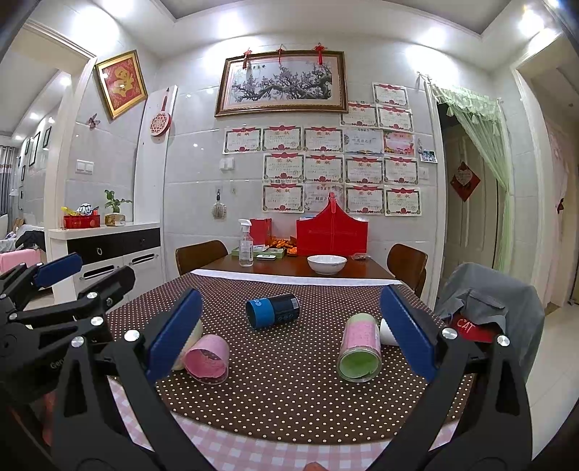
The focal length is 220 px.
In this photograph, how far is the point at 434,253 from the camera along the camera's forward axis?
1397 mm

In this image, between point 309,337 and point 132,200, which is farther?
point 132,200

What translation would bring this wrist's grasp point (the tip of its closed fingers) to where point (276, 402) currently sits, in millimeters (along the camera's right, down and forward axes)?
(-20, 210, 106)

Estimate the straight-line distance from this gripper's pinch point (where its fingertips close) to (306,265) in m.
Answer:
0.961

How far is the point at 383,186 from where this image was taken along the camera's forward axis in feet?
4.647

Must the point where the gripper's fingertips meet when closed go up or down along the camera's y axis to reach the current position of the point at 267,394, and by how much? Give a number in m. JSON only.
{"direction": "down", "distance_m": 0.208}

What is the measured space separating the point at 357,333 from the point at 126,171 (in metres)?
1.989

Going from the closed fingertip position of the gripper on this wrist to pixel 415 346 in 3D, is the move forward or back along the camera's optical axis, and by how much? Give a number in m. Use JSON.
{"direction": "back", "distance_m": 0.058}

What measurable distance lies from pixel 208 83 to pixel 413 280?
78.57 inches

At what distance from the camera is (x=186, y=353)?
10.30 inches

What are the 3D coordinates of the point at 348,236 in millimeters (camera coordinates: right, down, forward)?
(333, 69, 1255)

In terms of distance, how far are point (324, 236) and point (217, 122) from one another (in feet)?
3.785

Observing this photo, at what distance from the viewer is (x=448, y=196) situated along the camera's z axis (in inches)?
82.71

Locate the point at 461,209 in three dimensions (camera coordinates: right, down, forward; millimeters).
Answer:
(1872, -161, 1913)

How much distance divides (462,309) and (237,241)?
4.532 feet

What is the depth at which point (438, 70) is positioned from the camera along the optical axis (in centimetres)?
128.5

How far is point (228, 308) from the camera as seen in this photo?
0.551m

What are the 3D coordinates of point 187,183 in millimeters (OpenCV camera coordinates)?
(-780, -311, 1560)

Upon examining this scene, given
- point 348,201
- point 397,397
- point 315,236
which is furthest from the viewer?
point 348,201

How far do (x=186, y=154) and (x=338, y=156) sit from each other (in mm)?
1148

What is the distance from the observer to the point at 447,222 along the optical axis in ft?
7.012

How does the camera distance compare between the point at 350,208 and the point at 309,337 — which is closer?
the point at 309,337

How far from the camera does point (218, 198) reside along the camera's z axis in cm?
153.9

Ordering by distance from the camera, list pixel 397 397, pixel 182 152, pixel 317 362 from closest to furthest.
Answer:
pixel 397 397
pixel 317 362
pixel 182 152

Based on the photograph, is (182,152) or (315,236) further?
(182,152)

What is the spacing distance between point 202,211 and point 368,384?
1542 mm

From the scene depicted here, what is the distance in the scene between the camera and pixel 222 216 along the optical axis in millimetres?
1542
